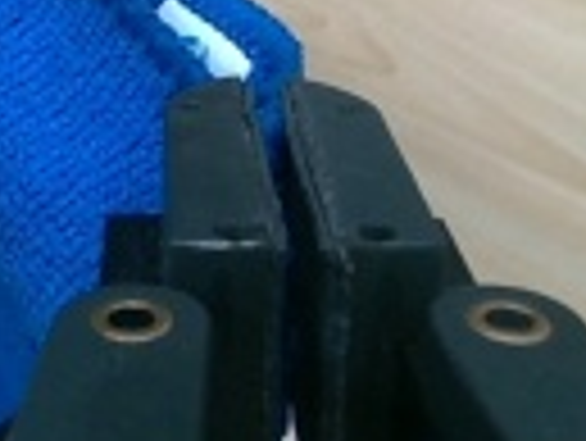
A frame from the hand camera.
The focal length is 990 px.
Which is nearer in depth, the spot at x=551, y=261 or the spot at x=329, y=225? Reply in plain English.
Depth-wise, of the spot at x=551, y=261 and the spot at x=329, y=225, the nearer is the spot at x=329, y=225.
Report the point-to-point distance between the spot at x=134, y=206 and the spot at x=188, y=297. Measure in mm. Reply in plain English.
The vector from the spot at x=134, y=206 to the spot at x=188, y=297 has a length of 30 millimetres.
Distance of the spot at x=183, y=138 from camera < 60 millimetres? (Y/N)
N
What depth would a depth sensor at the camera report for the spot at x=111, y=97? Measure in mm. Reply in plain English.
From where the picture was taken, the spot at x=111, y=97 is about 104 millimetres away.
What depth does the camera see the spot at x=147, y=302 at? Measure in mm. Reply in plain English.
The distance from the camera to the spot at x=147, y=302 is 70 millimetres.
